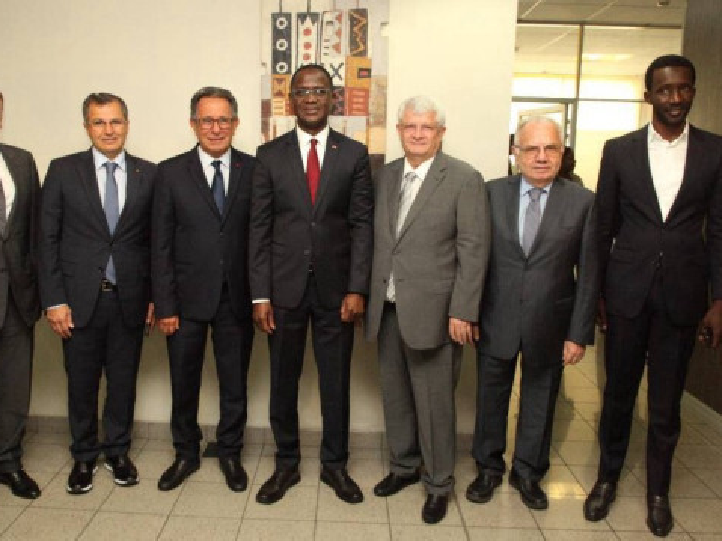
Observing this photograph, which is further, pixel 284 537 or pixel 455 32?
pixel 455 32

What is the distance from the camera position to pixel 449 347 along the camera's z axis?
283cm

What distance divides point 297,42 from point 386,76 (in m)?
0.48

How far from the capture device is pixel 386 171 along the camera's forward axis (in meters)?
2.86

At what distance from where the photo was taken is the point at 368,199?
2.85m

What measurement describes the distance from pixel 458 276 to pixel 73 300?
171 centimetres

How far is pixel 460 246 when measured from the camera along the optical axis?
2.70 metres

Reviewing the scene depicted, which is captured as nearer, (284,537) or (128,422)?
(284,537)

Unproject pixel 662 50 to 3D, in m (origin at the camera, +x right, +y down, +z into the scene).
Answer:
(3.84, -2.81, 8.42)

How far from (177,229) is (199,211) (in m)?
0.15

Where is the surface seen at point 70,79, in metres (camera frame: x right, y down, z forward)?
(-1.54, -1.01, 3.32)

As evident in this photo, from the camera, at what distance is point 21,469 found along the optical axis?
9.70 ft

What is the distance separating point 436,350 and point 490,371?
0.93ft

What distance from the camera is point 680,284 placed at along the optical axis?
2.68m

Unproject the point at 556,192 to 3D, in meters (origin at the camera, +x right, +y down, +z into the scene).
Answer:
(0.82, -0.33, 2.75)

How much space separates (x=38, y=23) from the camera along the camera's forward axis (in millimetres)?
3299

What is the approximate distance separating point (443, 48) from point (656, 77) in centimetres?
103

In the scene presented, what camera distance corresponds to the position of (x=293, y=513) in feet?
9.23

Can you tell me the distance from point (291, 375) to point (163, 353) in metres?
0.97

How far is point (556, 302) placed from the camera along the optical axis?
2.74 metres
